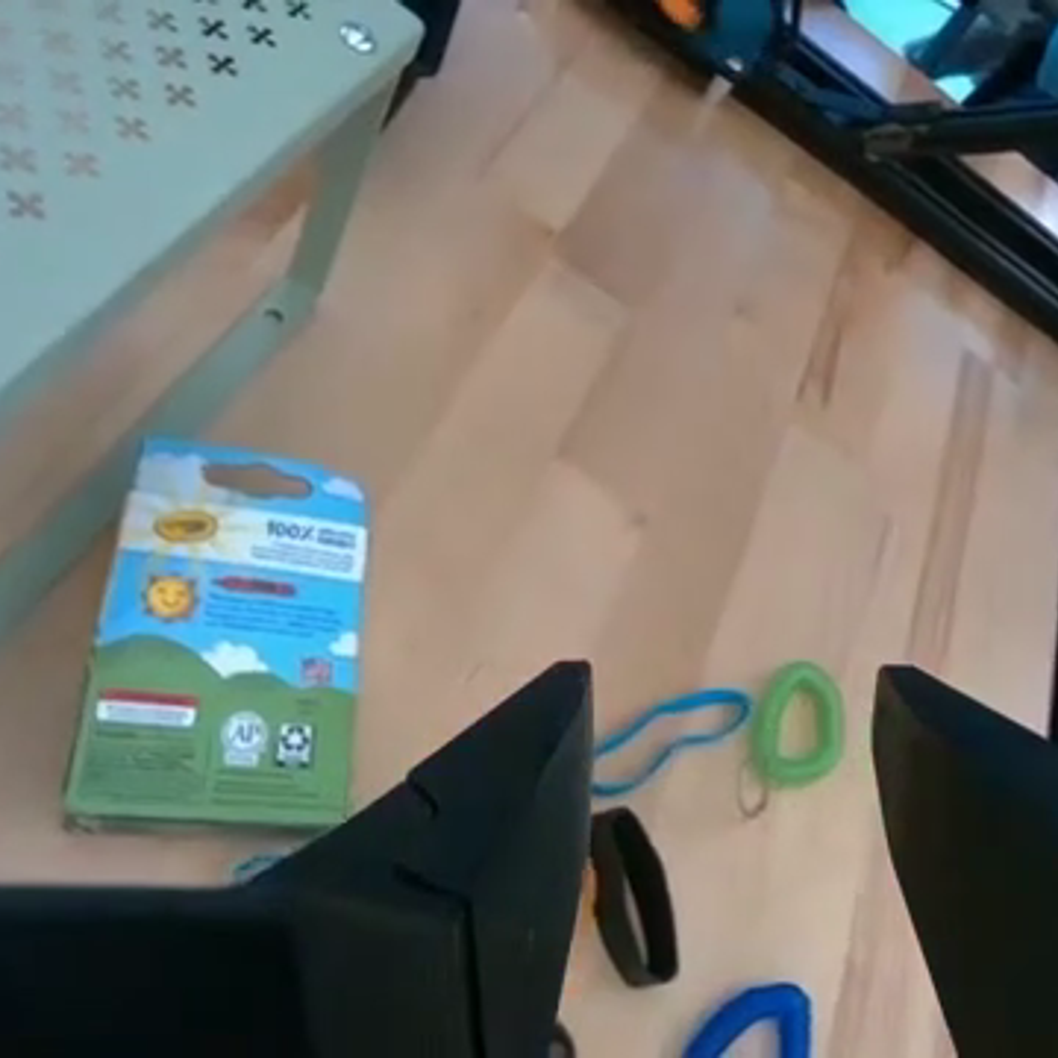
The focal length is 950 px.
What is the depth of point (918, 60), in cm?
128.0
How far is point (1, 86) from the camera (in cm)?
19.6
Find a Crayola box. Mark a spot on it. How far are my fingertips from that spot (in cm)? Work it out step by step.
Where the fingertips would meet: at (725, 704), depth ≈ 11.0 cm
Crayola box: at (213, 745), depth ≈ 26.3 cm
Forward = object depth − fingertip depth = 26.3 − 11.0 = 15.3 cm
Right of the fingertips ≈ -12.8 cm
Down from the fingertips ≈ 3.8 cm
Total distance = √(forward² + right² + down²) = √(15.3² + (-12.8)² + 3.8²) = 20.3 cm
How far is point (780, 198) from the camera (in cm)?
54.4
